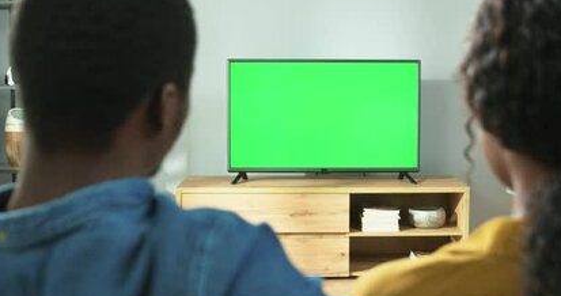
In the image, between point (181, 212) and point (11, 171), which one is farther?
point (11, 171)

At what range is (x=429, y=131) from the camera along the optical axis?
4576 millimetres

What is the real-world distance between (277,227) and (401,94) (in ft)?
3.13

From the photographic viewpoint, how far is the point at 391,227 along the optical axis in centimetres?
409

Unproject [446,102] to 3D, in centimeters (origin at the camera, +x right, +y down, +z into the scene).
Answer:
(95, -26, 455)

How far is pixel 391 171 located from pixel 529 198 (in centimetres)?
357

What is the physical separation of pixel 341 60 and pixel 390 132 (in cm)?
46

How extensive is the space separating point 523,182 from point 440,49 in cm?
390

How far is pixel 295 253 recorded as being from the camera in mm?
4089

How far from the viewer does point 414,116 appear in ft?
13.8

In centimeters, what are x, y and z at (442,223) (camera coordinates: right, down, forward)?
(84, 39, 415)

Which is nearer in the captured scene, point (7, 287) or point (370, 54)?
point (7, 287)

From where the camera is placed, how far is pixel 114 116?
0.72 meters

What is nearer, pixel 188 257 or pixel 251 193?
pixel 188 257

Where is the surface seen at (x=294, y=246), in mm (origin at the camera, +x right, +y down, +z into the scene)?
(70, 499, 4089)

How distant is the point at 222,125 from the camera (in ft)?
15.2

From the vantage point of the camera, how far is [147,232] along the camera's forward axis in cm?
63

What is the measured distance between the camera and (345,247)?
4.07 meters

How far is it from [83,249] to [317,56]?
3987 mm

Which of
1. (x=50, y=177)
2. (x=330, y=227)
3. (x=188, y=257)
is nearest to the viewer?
(x=188, y=257)

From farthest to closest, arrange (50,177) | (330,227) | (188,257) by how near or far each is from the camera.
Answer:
(330,227) > (50,177) > (188,257)

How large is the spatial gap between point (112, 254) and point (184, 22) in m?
0.23

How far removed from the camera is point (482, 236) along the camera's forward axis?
726 millimetres
